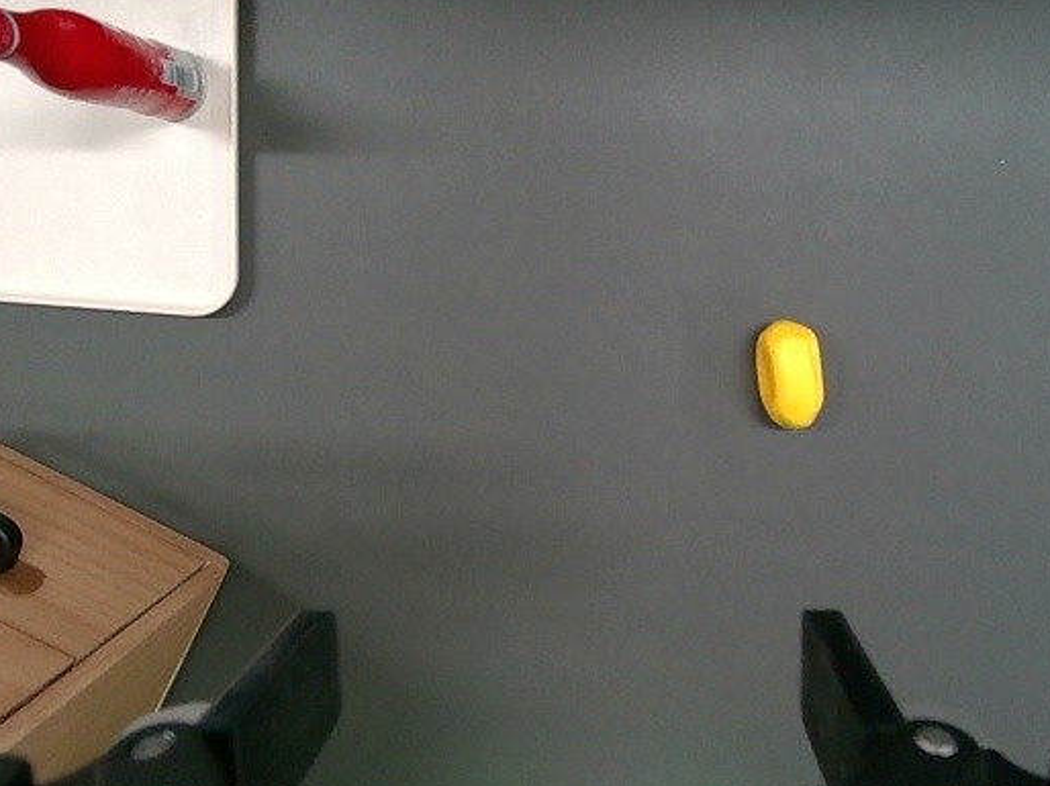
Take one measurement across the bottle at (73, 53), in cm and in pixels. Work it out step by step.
Physical size ≈ 4.6 cm
Edges: (59, 92), (87, 18)
Apparent size = √((87 - 59)² + (92 - 18)²) = 79 px
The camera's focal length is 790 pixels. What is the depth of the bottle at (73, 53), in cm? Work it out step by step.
Distance from the camera = focal length × physical size / apparent size = 790 × 4.6 / 79 = 46.0 cm
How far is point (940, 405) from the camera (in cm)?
62.3
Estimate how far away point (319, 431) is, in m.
0.62
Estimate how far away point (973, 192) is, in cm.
59.5
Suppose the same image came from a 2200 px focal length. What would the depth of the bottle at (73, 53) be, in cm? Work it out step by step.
Distance from the camera = focal length × physical size / apparent size = 2200 × 4.6 / 79 = 128.1 cm
